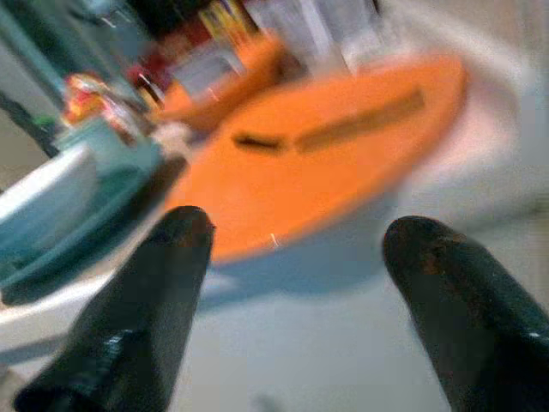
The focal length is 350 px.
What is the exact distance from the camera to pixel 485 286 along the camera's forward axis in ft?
0.21

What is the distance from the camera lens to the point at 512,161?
0.17 meters

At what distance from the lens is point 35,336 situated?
1.011 feet

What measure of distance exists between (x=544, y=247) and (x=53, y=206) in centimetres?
37.2

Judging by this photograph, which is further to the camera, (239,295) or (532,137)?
(239,295)

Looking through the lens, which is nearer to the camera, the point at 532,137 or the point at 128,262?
the point at 128,262

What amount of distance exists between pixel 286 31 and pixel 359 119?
287 mm

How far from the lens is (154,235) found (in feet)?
0.27

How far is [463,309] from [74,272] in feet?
1.00

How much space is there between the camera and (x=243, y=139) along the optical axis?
0.33 m

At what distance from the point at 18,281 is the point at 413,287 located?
0.33 m

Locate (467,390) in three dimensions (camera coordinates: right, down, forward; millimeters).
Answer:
(37, 36, 66)

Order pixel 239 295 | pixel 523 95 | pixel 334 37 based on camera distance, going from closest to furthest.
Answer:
pixel 523 95, pixel 239 295, pixel 334 37

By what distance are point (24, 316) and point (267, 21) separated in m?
0.43

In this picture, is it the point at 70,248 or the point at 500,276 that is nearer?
the point at 500,276

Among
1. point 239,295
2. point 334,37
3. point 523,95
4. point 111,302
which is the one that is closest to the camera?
point 111,302

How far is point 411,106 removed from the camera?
0.21 meters

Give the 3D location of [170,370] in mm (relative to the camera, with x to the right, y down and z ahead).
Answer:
(-20, 32, 67)

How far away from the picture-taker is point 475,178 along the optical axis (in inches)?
6.87

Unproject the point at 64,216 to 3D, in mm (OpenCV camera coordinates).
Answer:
(-196, 13, 326)

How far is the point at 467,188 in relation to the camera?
0.18 metres

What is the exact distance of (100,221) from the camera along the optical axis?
298 mm

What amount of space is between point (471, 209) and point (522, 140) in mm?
43
